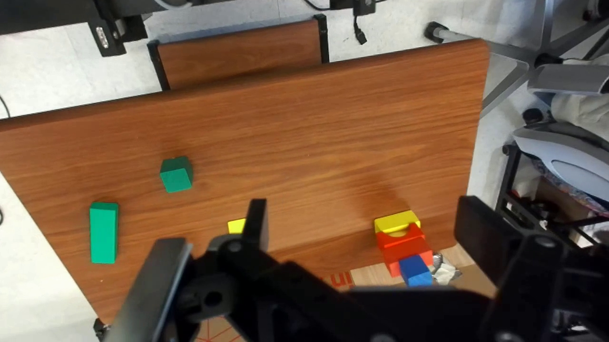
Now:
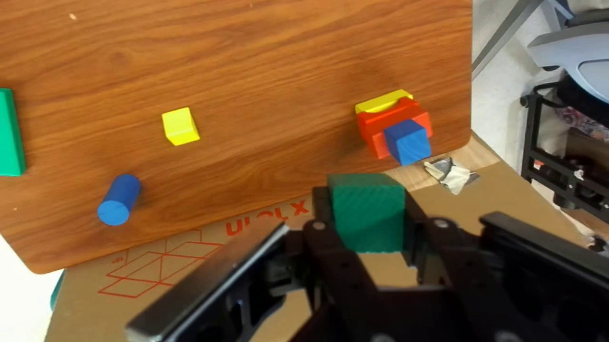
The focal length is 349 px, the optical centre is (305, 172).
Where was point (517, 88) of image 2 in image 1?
[501, 137]
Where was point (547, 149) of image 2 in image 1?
[520, 191]
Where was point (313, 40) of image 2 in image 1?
[350, 177]
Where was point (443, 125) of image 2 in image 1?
[439, 232]
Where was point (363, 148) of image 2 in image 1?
[375, 246]
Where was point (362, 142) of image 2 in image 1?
[375, 242]
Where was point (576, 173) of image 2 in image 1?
[541, 222]
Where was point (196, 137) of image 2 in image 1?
hidden
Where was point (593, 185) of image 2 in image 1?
[554, 233]
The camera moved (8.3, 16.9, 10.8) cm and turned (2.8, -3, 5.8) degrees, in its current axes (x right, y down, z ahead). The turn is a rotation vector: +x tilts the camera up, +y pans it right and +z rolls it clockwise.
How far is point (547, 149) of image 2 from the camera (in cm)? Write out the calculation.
Match in image 1: (520, 191)
Lens distortion: small
With the camera's turn undone = (520, 191) rotated by (-2.8, 3, -5.8) degrees = (548, 185)
Parallax in y = 185 - 149 = 36 px
Pixels from centre = 185 - 172 = 13 px
Depth = (focal length * move down - pixels from centre * move ahead) / parallax = (349 * 16.9 - 13 * 10.8) / 36 = (5898.1 - 140.4) / 36 = 5757.7 / 36 = 159.9 cm
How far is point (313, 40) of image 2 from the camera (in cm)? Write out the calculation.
Match in image 1: (350, 177)
Lens distortion: small
With the camera's turn undone = (350, 177) rotated by (-2.8, 3, -5.8) degrees = (370, 189)
Parallax in y = 189 - 40 = 149 px
Pixels from centre = 189 - 172 = 17 px
Depth = (focal length * move down - pixels from centre * move ahead) / parallax = (349 * 16.9 - 17 * 10.8) / 149 = (5898.1 - 183.6) / 149 = 5714.5 / 149 = 38.4 cm
